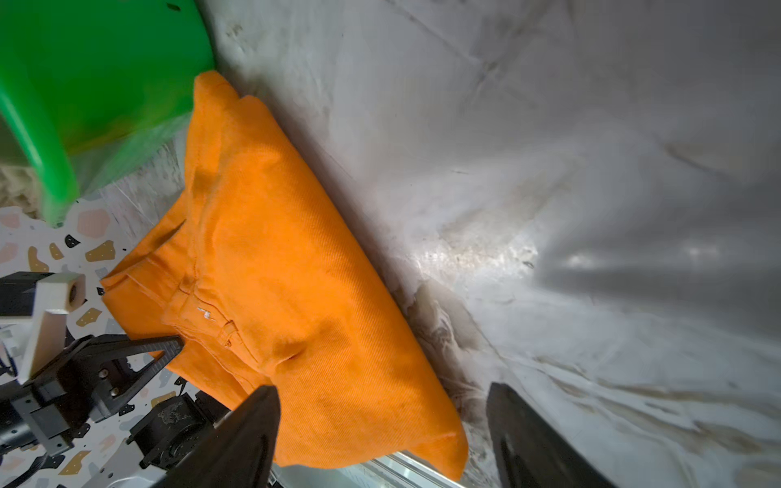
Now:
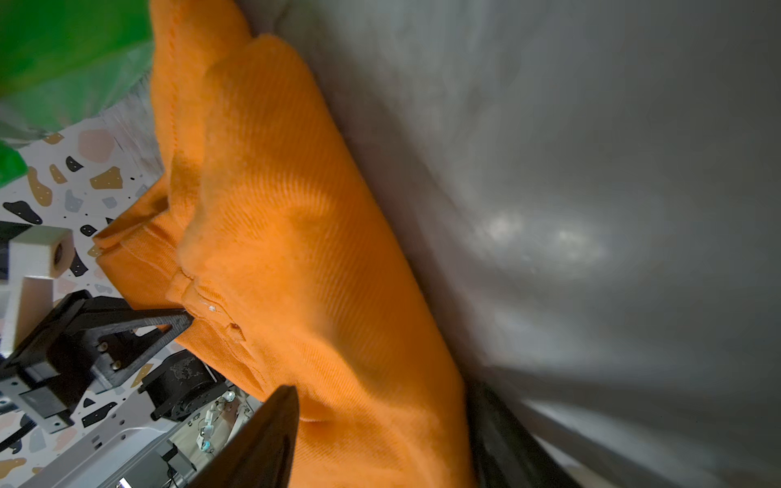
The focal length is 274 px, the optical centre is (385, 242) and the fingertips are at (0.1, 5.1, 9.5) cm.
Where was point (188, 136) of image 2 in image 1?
[207, 154]
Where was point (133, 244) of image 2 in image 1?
[137, 273]
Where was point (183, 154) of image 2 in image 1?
[202, 167]
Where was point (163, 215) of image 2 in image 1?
[164, 246]
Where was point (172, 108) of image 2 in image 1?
[199, 138]
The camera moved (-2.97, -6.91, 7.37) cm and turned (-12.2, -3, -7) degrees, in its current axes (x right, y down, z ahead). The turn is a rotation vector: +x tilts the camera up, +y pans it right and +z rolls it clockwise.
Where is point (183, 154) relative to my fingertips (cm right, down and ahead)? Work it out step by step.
In image 1: (202, 167)
Lens distortion: small
Corrected for the turn = (202, 167) rotated by (12.2, 3, 7) degrees = (221, 80)
Shift in y = 80 - 154 = -74 px
Pixels from centre = 80 - 242 = -162 px
Depth = (focal length · move down - pixels from centre · move ahead) / shift = (274 · (-6.91) - (-162) · 7.37) / (-74) = (-1893.34 - (-1193.94)) / (-74) = -699.4 / (-74) = 9.5 cm
Right of the camera = (x - centre x) · depth / focal length = (183 - 385) · 9.5 / 274 = -7.0 cm
Down from the camera = (y - centre y) · depth / focal length = (154 - 242) · 9.5 / 274 = -3.1 cm
From the fingertips = (right, down, depth) - fingertips = (-7.0, -3.1, 9.5) - (0.1, 5.1, 9.5) = (-7.1, -8.2, 0.0) cm
Would the fingertips close on that exact spot? no
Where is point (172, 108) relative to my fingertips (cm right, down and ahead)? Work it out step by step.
In image 1: (199, 138)
Lens distortion: small, but non-square pixels can throw off triangulation
Depth by eye ≈ 9.0 cm
Right of the camera ≈ -7.0 cm
Down from the camera ≈ -4.1 cm
From the fingertips = (right, down, depth) - fingertips = (-7.0, -4.1, 9.0) - (0.1, 5.1, 9.5) = (-7.1, -9.2, -0.5) cm
Would the fingertips close on that exact spot? no
